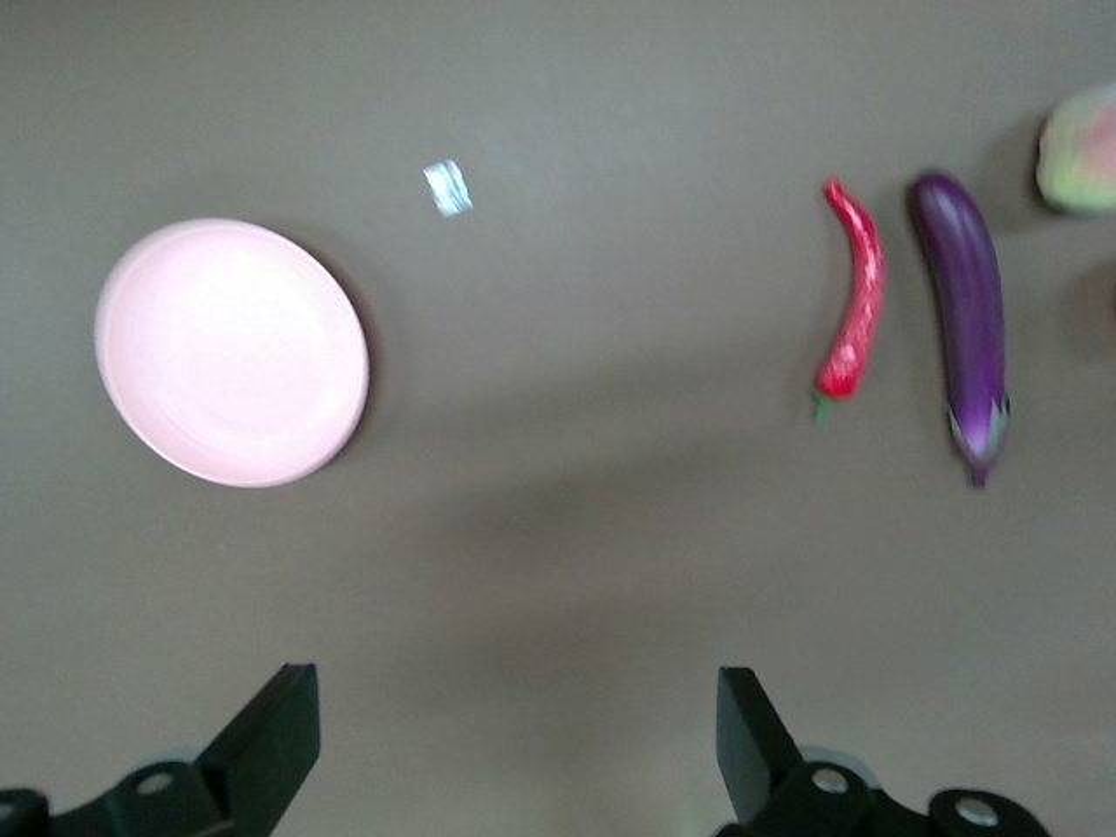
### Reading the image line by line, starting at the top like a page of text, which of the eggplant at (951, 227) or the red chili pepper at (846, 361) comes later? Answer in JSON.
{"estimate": "the red chili pepper"}

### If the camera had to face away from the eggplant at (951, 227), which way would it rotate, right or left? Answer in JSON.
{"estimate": "left"}

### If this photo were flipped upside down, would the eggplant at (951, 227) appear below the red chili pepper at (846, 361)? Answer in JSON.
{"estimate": "yes"}

